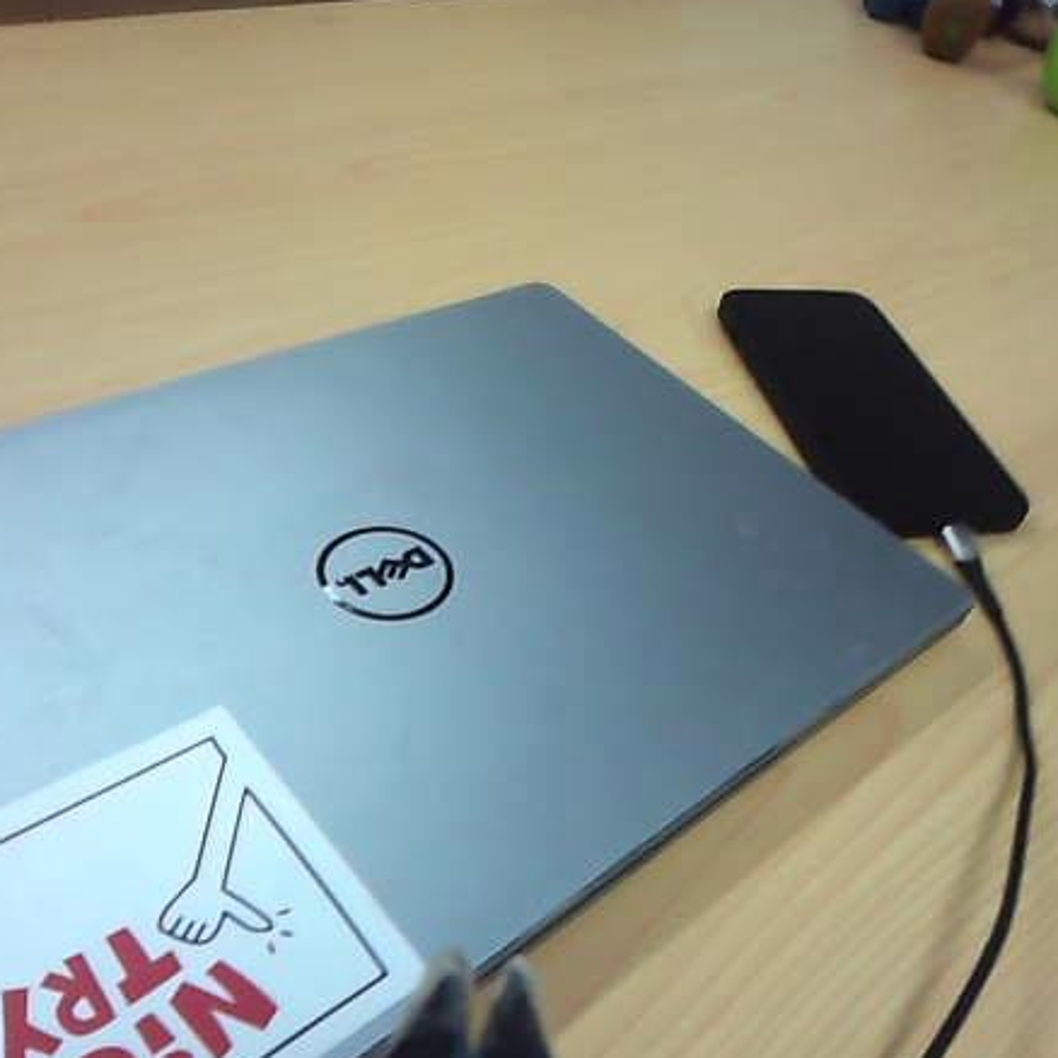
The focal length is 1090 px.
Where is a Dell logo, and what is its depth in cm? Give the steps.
Location: (380, 571)
Edges: (317, 573), (452, 573)
Apparent span = 452 - 317 = 135 px
True span: about 3.9 cm
Distance from the camera = focal length * true span / apparent span = 1090 * 3.9 / 135 = 31.5 cm
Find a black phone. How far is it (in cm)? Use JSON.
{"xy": [873, 426], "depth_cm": 45.2}
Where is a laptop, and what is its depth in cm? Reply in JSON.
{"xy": [407, 617], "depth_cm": 31.5}
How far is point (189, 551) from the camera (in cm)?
31.8
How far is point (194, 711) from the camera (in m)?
0.278
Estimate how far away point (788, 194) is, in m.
0.639
